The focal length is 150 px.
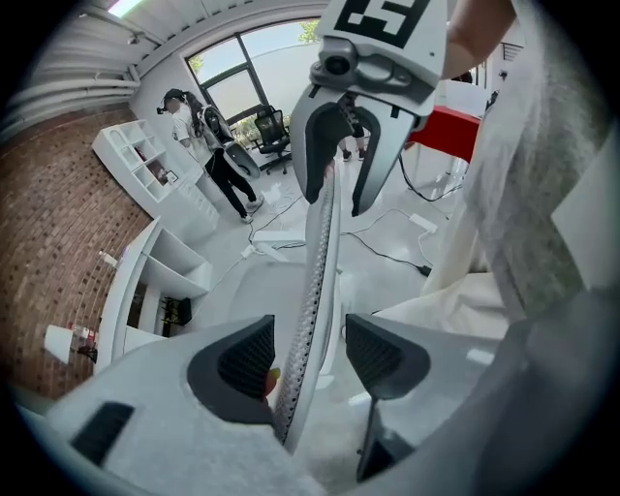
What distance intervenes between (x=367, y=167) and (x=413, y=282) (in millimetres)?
977

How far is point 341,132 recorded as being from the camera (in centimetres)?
12.3

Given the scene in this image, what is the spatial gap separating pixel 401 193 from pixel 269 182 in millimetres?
1810

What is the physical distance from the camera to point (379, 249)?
100.3 centimetres

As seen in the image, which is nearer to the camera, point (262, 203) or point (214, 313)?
point (214, 313)

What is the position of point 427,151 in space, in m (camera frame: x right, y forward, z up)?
(1.779, 1.625, 1.409)

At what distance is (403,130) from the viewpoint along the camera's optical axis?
81 millimetres

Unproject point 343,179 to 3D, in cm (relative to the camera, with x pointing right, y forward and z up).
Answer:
(40.6, 165.6, 78.7)

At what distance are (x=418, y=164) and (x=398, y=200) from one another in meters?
0.389

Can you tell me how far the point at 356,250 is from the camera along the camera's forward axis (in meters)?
1.060

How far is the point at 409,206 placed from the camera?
114.7 cm

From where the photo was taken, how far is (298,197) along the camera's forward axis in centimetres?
167.7

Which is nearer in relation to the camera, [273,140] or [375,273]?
[375,273]

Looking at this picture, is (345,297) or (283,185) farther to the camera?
(283,185)

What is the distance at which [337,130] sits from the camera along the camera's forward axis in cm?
12.0

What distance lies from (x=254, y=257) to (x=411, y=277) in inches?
50.05

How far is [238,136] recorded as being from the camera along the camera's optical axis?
225.4 centimetres

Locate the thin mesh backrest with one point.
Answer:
(315,290)
